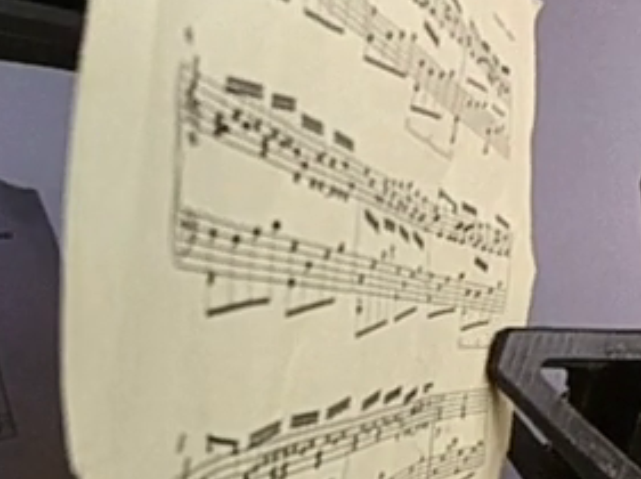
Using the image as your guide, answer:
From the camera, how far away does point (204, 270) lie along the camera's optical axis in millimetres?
96

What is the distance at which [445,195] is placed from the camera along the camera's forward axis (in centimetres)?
17.7

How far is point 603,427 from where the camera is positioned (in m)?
0.258

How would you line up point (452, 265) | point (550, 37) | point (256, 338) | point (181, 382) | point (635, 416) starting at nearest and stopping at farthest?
point (181, 382)
point (256, 338)
point (452, 265)
point (635, 416)
point (550, 37)

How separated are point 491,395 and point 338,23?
13.9 cm

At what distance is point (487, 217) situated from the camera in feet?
0.674

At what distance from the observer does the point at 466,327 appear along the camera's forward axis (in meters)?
0.199

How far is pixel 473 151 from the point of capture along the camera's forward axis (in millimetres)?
194

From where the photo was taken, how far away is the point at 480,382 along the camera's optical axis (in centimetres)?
21.5

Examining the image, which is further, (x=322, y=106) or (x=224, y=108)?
(x=322, y=106)

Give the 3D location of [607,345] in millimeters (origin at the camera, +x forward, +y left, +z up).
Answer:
(224, -89, -30)

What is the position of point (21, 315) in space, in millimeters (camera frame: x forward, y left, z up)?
(197, 81, -20)

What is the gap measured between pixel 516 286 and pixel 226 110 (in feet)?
0.528

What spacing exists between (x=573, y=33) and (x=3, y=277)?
1.911 ft

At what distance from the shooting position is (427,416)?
0.592 ft

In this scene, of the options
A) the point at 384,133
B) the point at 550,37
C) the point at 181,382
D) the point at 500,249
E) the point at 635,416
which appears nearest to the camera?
the point at 181,382

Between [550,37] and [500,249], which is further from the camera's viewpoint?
[550,37]

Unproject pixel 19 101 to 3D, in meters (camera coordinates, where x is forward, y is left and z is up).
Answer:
(0.678, 0.279, 0.135)

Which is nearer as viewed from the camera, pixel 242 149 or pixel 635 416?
pixel 242 149

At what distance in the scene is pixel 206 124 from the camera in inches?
3.82

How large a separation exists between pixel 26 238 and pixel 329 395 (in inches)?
4.76

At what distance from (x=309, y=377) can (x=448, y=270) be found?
67 mm
